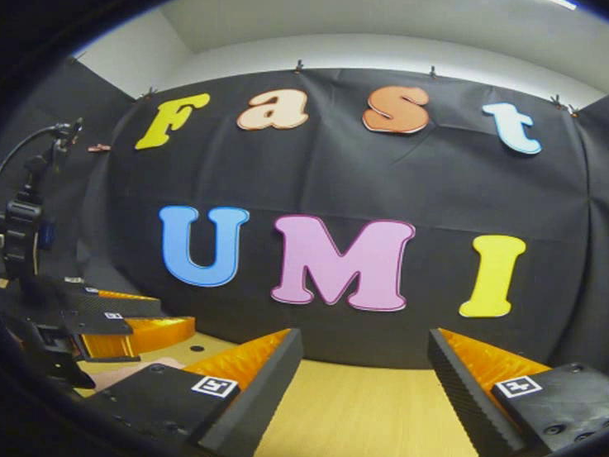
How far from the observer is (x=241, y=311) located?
720 millimetres

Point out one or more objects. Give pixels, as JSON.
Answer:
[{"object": "suitcase", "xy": [119, 370]}]

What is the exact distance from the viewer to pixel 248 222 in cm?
71.0

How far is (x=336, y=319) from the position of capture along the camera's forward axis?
64.1 centimetres

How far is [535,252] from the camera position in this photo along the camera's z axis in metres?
0.480

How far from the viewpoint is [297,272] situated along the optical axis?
2.183 feet

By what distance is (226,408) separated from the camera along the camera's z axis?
5.9 cm

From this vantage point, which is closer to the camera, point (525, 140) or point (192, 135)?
point (525, 140)

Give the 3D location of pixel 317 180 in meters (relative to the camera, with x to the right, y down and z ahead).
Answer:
(0.031, -0.145, 0.660)

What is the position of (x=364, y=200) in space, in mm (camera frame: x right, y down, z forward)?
(151, -83, 626)

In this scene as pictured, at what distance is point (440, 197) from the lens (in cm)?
57.3

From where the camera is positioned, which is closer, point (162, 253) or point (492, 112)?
point (492, 112)

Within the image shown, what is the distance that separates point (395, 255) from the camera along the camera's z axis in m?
0.600

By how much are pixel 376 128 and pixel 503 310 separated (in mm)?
710

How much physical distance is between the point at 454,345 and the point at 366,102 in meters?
0.762

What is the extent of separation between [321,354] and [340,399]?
173 millimetres

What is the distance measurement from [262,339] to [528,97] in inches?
41.93
